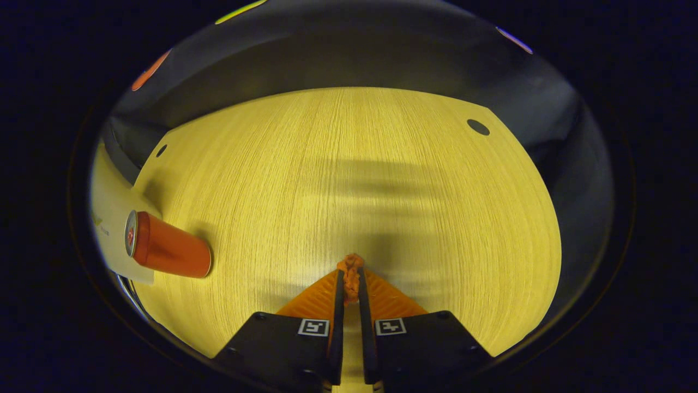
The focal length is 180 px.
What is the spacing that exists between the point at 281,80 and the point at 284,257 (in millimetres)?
392

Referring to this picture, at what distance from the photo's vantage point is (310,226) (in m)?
0.17

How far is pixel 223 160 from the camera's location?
8.61 inches

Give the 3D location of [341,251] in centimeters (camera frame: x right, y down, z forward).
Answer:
(-1.0, 5.6, 16.2)

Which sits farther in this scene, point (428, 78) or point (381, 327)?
point (428, 78)

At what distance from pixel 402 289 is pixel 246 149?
300 mm

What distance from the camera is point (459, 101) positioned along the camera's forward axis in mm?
303

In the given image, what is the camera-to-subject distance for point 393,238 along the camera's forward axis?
16.7 centimetres

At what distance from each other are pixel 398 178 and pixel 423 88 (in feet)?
1.01

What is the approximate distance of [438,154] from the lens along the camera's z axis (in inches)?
8.57

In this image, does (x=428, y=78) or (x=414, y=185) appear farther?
(x=428, y=78)

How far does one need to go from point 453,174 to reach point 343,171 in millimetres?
147

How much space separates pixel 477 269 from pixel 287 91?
50.9cm

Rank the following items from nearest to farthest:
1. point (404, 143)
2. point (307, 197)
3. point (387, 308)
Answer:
point (387, 308) < point (307, 197) < point (404, 143)

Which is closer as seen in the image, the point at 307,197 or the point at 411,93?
the point at 307,197

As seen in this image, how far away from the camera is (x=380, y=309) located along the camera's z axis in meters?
0.08

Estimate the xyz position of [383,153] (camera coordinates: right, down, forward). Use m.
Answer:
(0.042, -0.071, 0.217)

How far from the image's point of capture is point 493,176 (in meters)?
0.20

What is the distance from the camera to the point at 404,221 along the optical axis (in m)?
0.17

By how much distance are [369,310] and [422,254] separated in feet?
0.32

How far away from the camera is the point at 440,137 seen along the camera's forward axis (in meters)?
0.23

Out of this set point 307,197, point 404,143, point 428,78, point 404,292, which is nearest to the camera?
point 404,292

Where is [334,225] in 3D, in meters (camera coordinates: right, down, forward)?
(-0.018, 0.027, 0.175)
